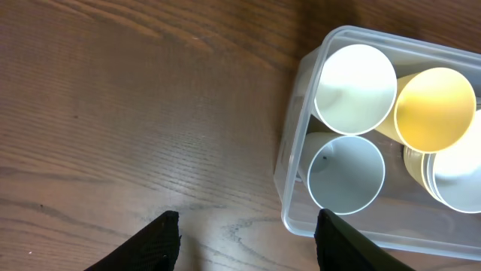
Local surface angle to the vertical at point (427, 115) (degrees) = 24
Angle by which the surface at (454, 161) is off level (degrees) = 17
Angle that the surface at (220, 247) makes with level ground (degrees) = 0
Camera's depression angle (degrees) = 79
